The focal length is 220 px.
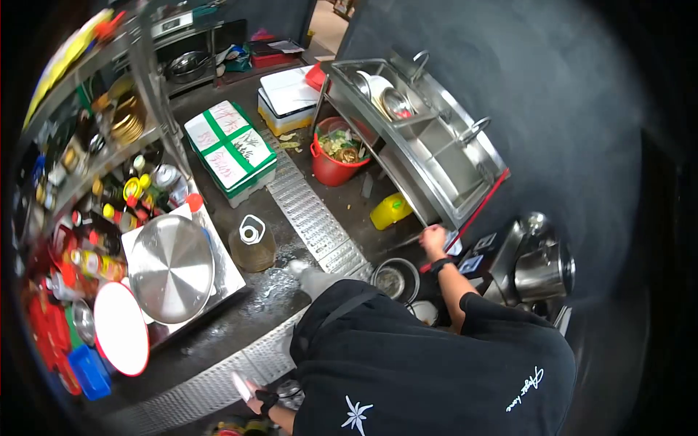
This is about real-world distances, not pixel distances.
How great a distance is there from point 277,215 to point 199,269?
1077 millimetres

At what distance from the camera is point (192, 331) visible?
38.99 inches

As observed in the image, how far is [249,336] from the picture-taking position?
1.181 meters

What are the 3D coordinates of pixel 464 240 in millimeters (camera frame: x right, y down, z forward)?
(933, 178, 1692)

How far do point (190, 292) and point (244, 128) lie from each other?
117.9 cm

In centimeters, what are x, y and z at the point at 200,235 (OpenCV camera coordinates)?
(-39.2, 4.1, 47.8)

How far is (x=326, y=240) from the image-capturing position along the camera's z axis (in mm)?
1572

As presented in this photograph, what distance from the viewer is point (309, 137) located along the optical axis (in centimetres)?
172.6

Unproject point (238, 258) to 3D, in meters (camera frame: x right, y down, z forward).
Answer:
(-0.666, 0.230, 1.175)

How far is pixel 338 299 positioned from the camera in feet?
1.640

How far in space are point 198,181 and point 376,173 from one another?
1412 millimetres

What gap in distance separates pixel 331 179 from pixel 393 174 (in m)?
0.575

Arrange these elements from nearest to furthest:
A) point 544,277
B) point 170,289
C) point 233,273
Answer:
point 170,289, point 233,273, point 544,277

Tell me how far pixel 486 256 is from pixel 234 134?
68.19 inches

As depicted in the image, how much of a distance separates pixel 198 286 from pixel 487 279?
3.922ft

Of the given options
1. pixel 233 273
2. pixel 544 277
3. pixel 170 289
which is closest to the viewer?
pixel 170 289

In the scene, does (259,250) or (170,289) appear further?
(259,250)

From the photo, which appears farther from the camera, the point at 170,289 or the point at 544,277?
the point at 544,277

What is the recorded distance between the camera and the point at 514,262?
1.028 meters

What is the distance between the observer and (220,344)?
1077mm

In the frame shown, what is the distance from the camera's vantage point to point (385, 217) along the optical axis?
61.23 inches

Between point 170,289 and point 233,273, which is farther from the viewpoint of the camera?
point 233,273

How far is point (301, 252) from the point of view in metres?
1.489
